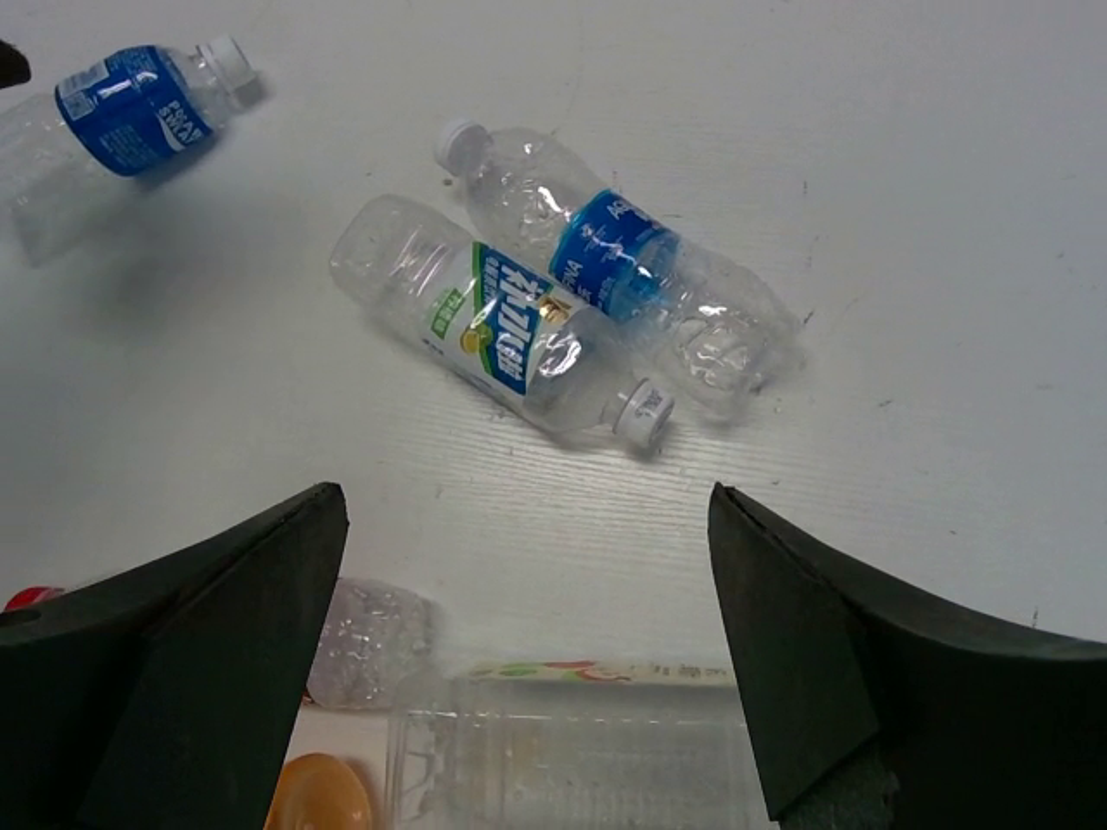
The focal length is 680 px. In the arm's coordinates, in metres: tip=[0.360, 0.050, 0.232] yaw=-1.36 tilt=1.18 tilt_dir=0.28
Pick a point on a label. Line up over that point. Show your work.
Label: pixel (128, 111)
Going straight down, the gripper lands at: (616, 572)
Offset right in the image ~ -0.293 m
Offset up in the image ~ 0.279 m
Image right, in the arm's axes = (cos(yaw), sin(yaw)) = (cos(-1.36), sin(-1.36)) = (0.209, -0.978)
Image up, in the arm's axes = (-sin(yaw), cos(yaw)) = (0.978, 0.209)
Move = offset right * image right + offset up * image up = -0.293 * (0.209, -0.978) + 0.279 * (0.978, 0.209) = (0.212, 0.345) m
Target = tip + move = (0.360, 0.050) + (0.212, 0.345) = (0.572, 0.395) m
Length of the move = sqrt(0.212**2 + 0.345**2) = 0.405 m
Lined up before the move (within 0.02 m)? 0.405 >= 0.02, so no
